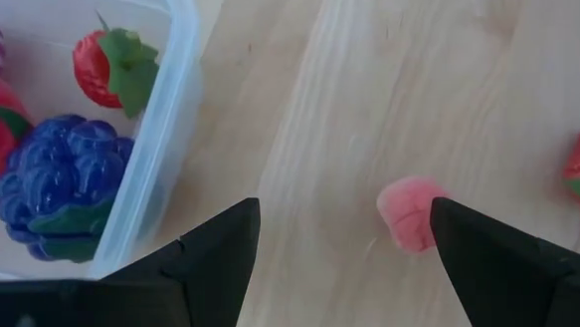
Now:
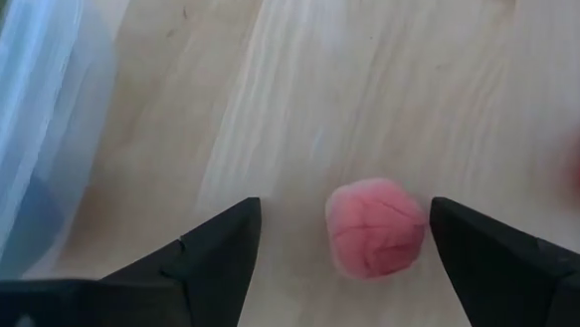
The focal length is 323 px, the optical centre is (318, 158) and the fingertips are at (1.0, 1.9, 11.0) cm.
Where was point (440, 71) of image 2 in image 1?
[449, 92]
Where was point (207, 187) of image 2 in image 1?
[265, 181]
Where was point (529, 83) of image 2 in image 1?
[522, 102]
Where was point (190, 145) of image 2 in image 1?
[253, 148]
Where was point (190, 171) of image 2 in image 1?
[253, 169]
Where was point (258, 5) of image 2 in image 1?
[305, 43]
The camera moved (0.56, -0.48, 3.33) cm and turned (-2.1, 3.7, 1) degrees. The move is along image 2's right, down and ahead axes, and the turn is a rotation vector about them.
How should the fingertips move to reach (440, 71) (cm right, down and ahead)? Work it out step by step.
Same point in image 1: (449, 92)
Lens distortion: small
Corrected for the turn = (449, 92) rotated by (2.1, -3.7, -1) degrees = (425, 79)
Disparity in x = 425 − 440 = -15 px
Pixels from centre = 425 − 318 = 107 px
Depth = (focal length × move right − pixels from centre × move ahead) / disparity = (323 × 0.56 − 107 × 3.33) / (-15) = (180.88 − 356.31) / (-15) = -175.43 / (-15) = 11.7 cm
Right of the camera = (x − centre x) × depth / focal length = (440 − 318) × 11.7 / 323 = 4.4 cm
Down from the camera = (y − centre y) × depth / focal length = (71 − 158) × 11.7 / 323 = -3.2 cm
Offset = (right, down, depth) − fingertips = (4.4, -3.2, 11.7) − (1.0, 1.9, 11.0) = (3.4, -5.1, 0.7) cm
If I closed now, would that point be between the fingertips? no
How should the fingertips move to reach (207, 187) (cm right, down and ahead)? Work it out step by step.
Same point in image 1: (265, 181)
Lens distortion: small
Corrected for the turn = (265, 181) rotated by (2.1, -3.7, -1) degrees = (244, 170)
Disparity in x = 244 − 207 = 37 px
Pixels from centre = 244 − 318 = -74 px
Depth = (focal length × move right − pixels from centre × move ahead) / disparity = (323 × 0.56 − (-74) × 3.33) / 37 = (180.88 − (-246.42)) / 37 = 427.3 / 37 = 11.5 cm
Right of the camera = (x − centre x) × depth / focal length = (207 − 318) × 11.5 / 323 = -4.0 cm
Down from the camera = (y − centre y) × depth / focal length = (187 − 158) × 11.5 / 323 = 1.0 cm
Offset = (right, down, depth) − fingertips = (-4.0, 1.0, 11.5) − (1.0, 1.9, 11.0) = (-5.0, -0.9, 0.5) cm
If I closed now, would that point be between the fingertips? maybe
